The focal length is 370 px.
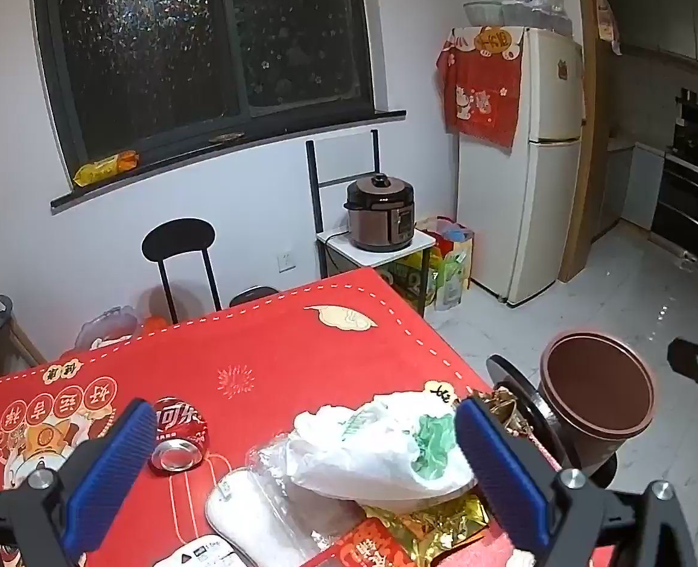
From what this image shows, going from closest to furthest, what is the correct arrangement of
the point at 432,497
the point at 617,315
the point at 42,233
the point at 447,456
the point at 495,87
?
the point at 432,497, the point at 447,456, the point at 42,233, the point at 495,87, the point at 617,315

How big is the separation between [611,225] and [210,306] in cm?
311.7

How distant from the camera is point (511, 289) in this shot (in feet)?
5.881

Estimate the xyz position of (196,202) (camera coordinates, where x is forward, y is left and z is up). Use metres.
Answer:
(1.341, 0.589, 0.324)

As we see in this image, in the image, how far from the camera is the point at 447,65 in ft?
5.173

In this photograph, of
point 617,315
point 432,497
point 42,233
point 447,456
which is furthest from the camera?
point 617,315

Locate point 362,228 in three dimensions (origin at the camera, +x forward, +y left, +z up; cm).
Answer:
(146.1, -5.6, 21.8)

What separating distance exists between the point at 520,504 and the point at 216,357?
60.5cm

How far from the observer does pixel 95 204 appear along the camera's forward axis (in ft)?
3.611

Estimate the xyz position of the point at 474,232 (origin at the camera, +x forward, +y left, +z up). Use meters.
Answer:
(1.905, -0.676, 0.274)

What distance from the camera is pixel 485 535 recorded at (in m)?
0.328

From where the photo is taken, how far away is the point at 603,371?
0.629m

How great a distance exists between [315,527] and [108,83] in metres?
1.502

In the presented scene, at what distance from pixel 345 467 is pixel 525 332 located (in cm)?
167.1

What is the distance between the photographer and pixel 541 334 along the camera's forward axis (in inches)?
65.11

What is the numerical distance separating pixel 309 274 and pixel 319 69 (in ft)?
3.279

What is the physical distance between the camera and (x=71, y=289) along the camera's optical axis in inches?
45.57

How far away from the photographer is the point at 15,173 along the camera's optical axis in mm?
867

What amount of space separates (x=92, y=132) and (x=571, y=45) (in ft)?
6.786

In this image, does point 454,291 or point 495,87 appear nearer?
point 495,87

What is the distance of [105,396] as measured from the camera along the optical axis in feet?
1.713

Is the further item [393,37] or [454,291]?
[454,291]

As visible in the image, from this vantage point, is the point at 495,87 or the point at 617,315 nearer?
the point at 495,87
